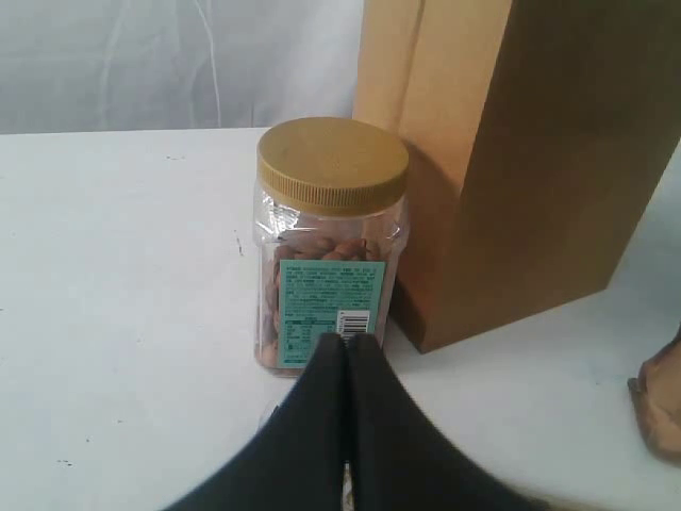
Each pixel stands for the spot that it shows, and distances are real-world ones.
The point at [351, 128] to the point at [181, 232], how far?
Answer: In the real scene, the point at [351, 128] and the point at [181, 232] are separated by 0.236 m, point to point.
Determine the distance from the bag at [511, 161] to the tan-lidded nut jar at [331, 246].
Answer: The bag at [511, 161] and the tan-lidded nut jar at [331, 246] are 0.117 m apart.
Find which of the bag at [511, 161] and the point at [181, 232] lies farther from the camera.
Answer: Comparing how far the bag at [511, 161] and the point at [181, 232] are from the camera, the farther is the point at [181, 232].
